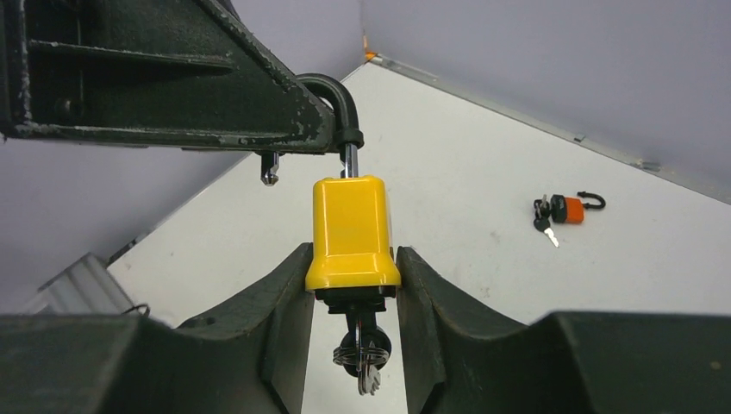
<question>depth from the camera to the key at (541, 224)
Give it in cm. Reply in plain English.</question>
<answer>The key at (541, 224) has a depth from the camera of 57.8 cm.</answer>
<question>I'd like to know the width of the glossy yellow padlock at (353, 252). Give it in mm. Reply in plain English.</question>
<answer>From the image, the width of the glossy yellow padlock at (353, 252) is estimated at 23 mm.</answer>
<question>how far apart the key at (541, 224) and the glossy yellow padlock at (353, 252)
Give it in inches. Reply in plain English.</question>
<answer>The glossy yellow padlock at (353, 252) lies at a distance from the key at (541, 224) of about 21.4 in.</answer>
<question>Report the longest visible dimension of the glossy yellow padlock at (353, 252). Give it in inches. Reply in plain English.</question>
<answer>Tip to tip, the glossy yellow padlock at (353, 252) measures about 1.4 in.</answer>
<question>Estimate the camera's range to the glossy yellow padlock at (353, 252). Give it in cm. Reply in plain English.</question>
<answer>The range from the camera to the glossy yellow padlock at (353, 252) is 11.2 cm.</answer>
